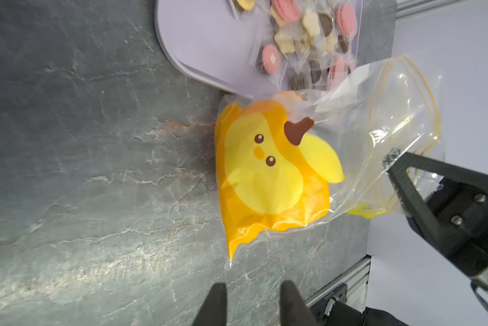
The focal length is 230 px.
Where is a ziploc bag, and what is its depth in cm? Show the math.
Pixel: (309, 148)
Edge pixels: (217, 182), (440, 130)
Size in the image = sqrt((440 - 217)^2 + (182 - 130)^2) = 229 px
True size: about 16.8 cm
Depth = focal length * true size / size in the image = 230 * 16.8 / 229 = 16.9 cm
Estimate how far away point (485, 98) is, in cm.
56.6
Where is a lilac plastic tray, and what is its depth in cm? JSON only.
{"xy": [207, 40], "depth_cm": 20.5}
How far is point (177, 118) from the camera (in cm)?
19.7
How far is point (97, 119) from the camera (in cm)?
15.5
